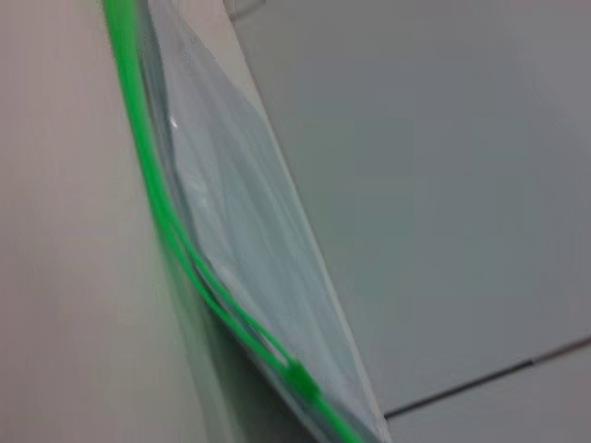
distance from camera to pixel <501, 87>?
51.5 cm
Need depth of pixel <354, 316> from the camera.
54.0 cm
pixel <452, 96> further than 100 cm from cam
No
Please tell me the depth of pixel <549, 125> as seen from the camera.
50.0 cm
